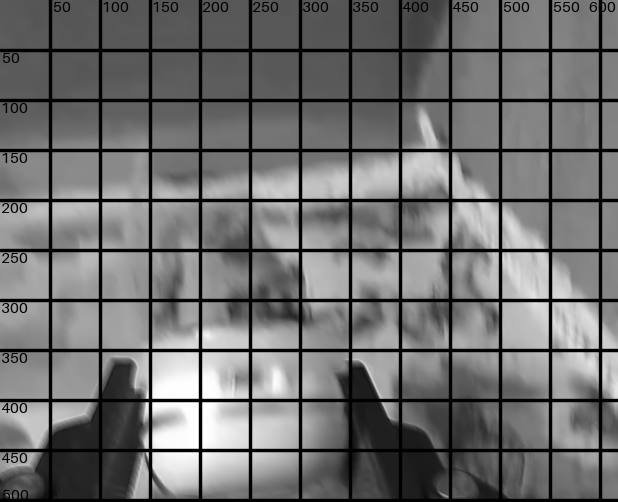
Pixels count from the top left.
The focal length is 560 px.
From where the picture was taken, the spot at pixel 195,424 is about 10 cm away.
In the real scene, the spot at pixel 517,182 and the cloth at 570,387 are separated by 13 cm, point to point.
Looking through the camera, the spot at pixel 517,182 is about 32 cm away.
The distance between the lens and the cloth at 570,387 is 24 cm.
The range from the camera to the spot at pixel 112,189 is 41 cm.
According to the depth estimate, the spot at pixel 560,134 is 28 cm from the camera.
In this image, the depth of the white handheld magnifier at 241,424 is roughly 10 cm.
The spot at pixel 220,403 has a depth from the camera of 10 cm.
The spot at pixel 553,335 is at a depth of 28 cm.
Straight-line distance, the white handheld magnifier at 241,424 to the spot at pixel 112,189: 35 cm.
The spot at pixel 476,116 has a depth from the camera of 37 cm.
